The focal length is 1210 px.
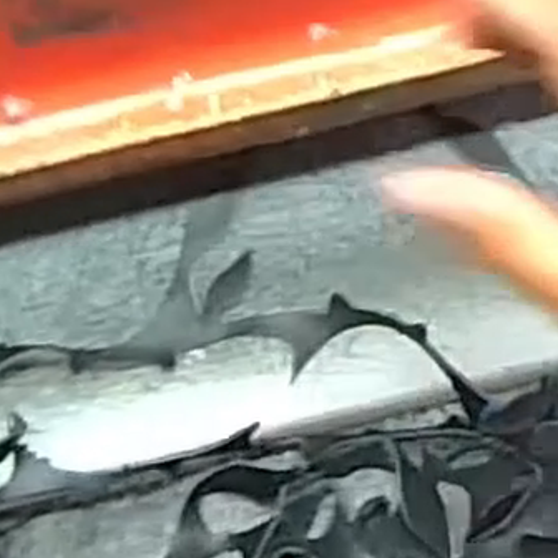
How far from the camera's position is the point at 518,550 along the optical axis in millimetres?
457

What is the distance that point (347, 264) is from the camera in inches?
18.79

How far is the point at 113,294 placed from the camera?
482mm

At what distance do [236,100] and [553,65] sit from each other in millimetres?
168

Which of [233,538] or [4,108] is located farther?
[233,538]

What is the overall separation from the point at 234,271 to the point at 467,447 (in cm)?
11.8

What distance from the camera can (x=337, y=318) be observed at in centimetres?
46.8

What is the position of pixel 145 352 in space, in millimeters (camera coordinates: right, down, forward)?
(-51, 29, 469)

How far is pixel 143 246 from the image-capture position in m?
0.486

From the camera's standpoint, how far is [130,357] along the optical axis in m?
0.469

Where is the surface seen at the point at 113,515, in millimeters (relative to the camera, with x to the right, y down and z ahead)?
(-66, 95, 486)

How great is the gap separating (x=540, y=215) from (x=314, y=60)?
15.0cm

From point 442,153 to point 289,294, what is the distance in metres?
0.085

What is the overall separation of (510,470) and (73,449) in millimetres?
171

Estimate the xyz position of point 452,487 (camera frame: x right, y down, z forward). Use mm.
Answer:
(70, 84, 478)

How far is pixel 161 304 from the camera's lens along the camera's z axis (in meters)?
0.475

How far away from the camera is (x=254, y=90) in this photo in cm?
42.7

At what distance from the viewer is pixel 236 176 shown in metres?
0.491

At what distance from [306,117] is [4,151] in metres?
0.105
